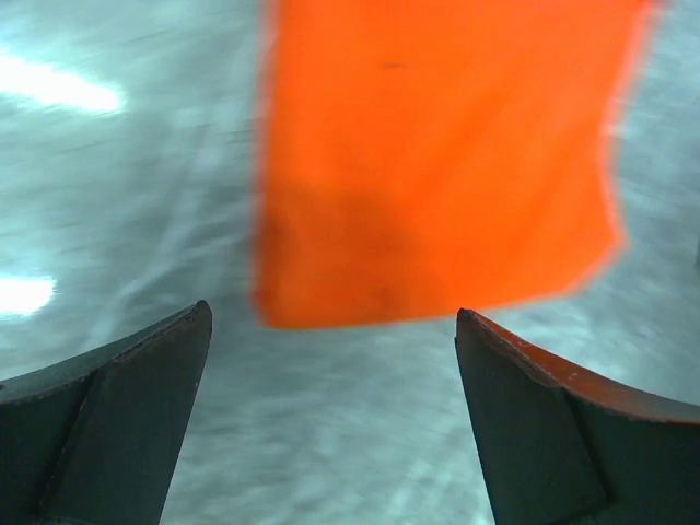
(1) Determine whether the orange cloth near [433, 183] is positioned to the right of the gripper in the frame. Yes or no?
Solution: yes
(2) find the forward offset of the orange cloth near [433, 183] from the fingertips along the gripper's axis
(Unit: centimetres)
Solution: 9.8 cm
